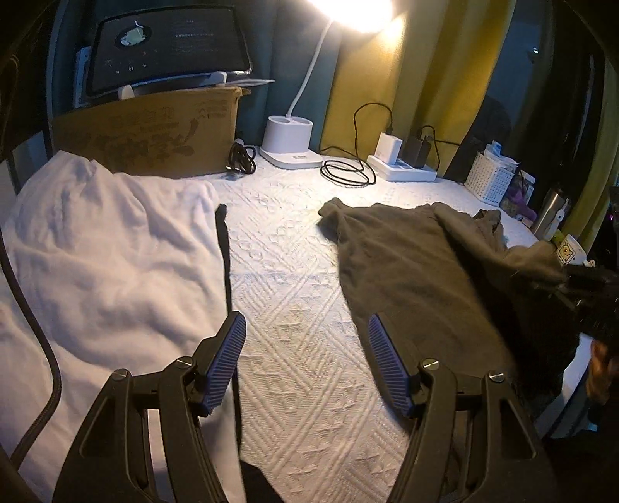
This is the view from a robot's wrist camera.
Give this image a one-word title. Laundry
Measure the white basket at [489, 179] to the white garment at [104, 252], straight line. 73.2 centimeters
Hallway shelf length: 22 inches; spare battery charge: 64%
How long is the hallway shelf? The hallway shelf is 22 inches long.
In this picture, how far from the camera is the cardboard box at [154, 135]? 22.8 centimeters
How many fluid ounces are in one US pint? 16 fluid ounces
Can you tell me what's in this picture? Two pieces of fabric, one white and one dark brownish, lie on a white textured surface in front of your open gripper, with a lit lamp, a cardboard box and some cables behind them.
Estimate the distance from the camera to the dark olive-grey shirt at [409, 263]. 23.7 centimeters
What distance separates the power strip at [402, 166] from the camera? 45.3 centimeters
